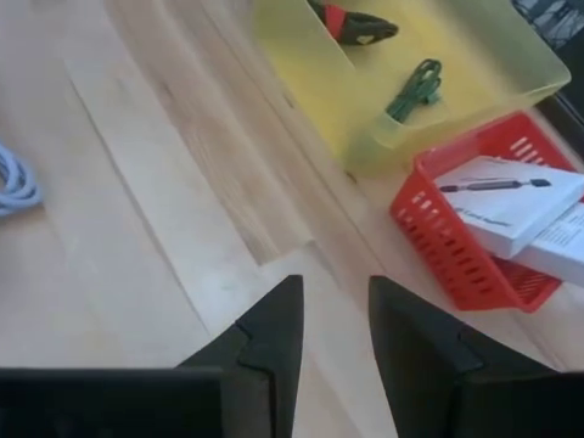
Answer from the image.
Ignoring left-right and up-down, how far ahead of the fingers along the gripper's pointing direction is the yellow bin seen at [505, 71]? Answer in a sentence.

Measured along the approach axis, the fingertips are short of the yellow bin seen at [505, 71] by 35.4cm.

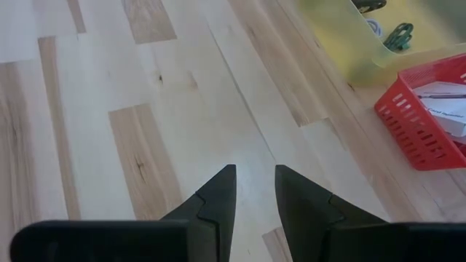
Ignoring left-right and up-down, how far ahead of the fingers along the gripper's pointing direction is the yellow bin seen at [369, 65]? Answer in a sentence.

Measured along the approach axis, the fingertips are short of the yellow bin seen at [369, 65] by 18.1cm.

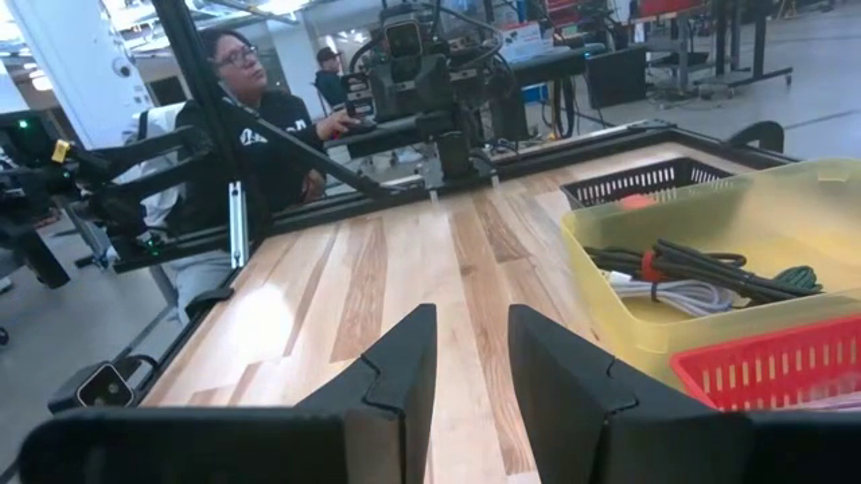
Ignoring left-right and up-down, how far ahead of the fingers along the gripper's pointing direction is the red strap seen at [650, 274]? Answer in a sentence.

Measured along the approach axis, the fingertips are short of the red strap seen at [650, 274] by 23.5cm.

